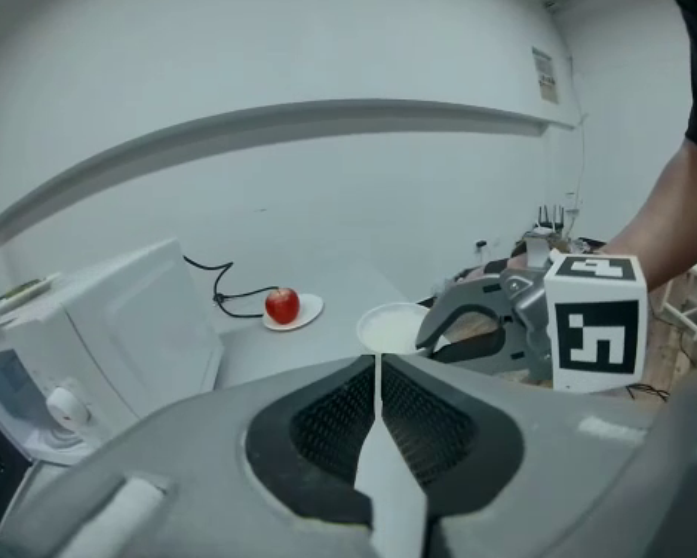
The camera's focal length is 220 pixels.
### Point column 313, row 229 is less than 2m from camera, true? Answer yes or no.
Yes.

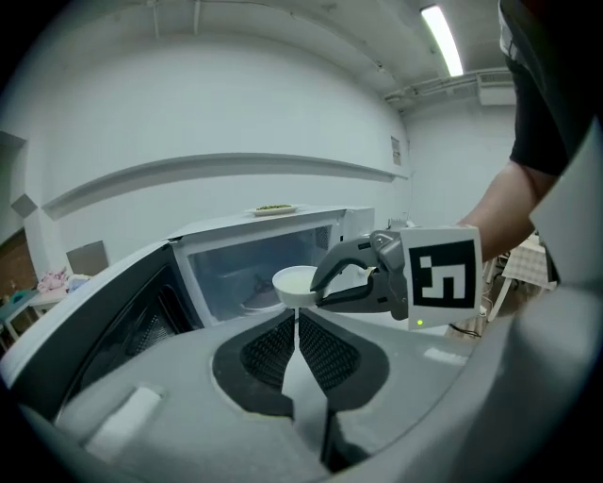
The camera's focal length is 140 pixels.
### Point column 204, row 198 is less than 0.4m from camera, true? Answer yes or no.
No.

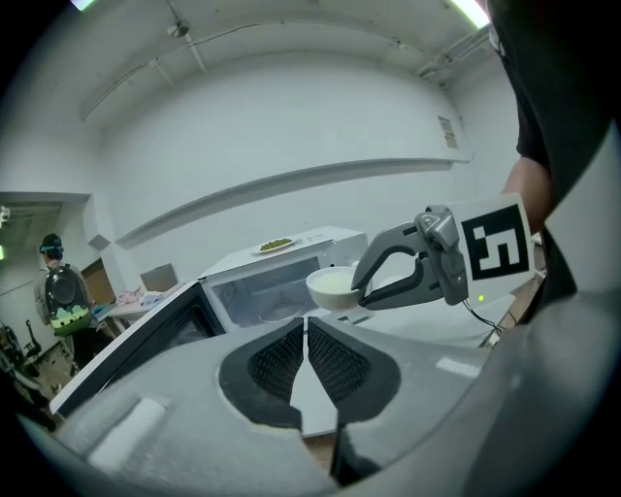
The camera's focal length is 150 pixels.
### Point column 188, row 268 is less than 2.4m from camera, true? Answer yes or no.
Yes.

